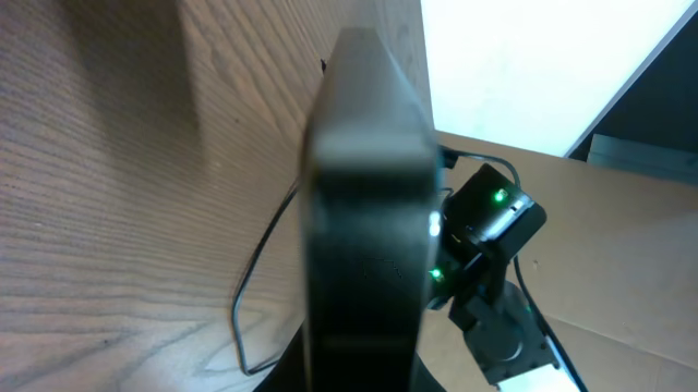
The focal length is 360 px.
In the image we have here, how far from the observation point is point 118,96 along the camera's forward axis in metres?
0.181

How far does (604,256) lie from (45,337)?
3.398 ft

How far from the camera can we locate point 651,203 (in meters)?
0.862

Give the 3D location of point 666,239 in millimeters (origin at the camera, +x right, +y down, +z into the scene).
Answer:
(748, 101, 833)

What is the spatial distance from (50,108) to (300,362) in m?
0.170

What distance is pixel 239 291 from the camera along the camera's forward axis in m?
0.343

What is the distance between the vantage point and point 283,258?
0.410 metres

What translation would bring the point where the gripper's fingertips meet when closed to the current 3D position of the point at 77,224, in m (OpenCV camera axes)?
(-0.141, -0.019, 0.086)

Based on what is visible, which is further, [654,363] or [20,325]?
[654,363]

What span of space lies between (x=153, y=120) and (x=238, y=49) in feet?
0.272

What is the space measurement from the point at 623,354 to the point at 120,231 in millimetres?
1026

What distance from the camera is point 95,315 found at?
20.6cm

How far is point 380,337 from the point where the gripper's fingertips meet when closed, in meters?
0.047

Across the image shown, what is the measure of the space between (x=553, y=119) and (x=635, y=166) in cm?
30.4

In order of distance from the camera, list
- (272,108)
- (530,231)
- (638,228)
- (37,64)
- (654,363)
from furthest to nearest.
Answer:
(638,228)
(654,363)
(272,108)
(530,231)
(37,64)

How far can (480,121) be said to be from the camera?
0.924 meters

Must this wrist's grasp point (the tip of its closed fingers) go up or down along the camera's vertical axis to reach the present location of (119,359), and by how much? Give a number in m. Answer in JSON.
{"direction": "down", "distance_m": 0.075}

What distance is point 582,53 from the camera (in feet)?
1.939

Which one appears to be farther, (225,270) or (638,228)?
(638,228)

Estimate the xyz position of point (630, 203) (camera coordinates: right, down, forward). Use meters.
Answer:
(0.695, 0.016, 0.874)

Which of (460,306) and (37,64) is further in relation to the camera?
(460,306)

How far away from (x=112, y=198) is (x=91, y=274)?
0.045 meters

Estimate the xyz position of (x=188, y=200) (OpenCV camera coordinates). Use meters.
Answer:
(-0.115, 0.003, 0.247)

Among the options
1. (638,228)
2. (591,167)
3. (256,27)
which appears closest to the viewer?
(256,27)

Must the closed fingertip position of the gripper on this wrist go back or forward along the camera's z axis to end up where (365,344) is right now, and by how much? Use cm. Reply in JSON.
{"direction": "back", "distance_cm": 4.4}

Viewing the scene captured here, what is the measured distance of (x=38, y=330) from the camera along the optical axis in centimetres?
17.9

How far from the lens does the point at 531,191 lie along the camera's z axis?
0.946m
